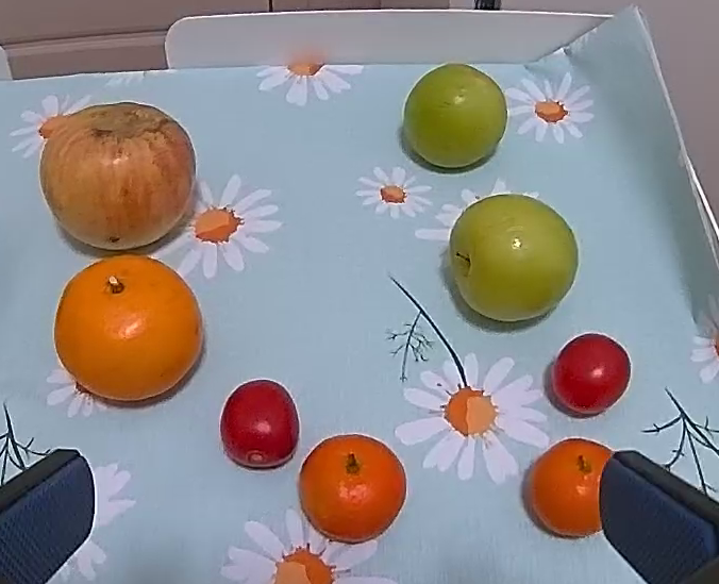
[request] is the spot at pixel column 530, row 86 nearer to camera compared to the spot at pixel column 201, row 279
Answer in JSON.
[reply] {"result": false}
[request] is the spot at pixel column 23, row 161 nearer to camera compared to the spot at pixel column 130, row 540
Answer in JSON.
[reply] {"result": false}
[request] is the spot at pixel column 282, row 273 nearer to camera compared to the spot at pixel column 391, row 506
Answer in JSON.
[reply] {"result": false}
